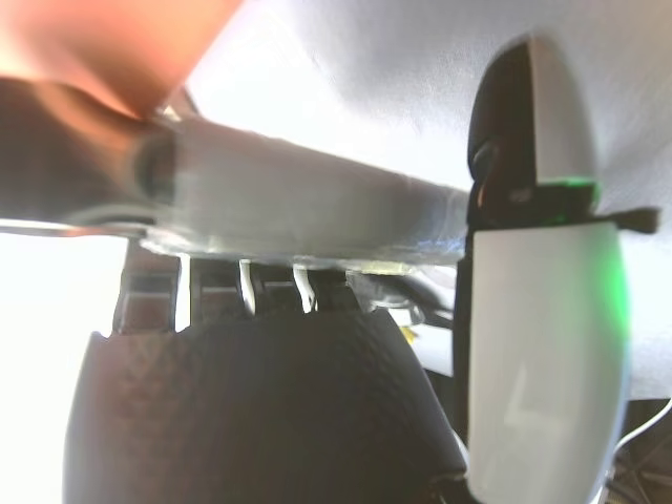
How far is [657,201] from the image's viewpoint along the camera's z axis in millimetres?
155

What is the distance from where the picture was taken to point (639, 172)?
14.6 centimetres

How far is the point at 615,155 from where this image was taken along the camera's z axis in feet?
0.469
